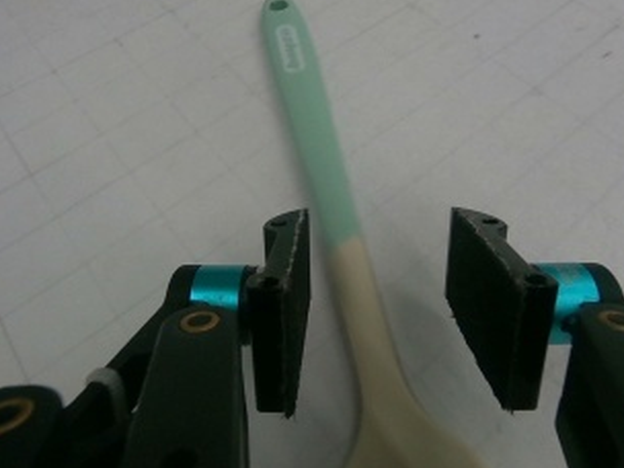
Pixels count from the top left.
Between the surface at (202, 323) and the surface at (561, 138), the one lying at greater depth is the surface at (561, 138).
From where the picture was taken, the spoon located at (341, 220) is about 12.5 cm away.
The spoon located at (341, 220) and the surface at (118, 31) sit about 11.8 cm from each other.
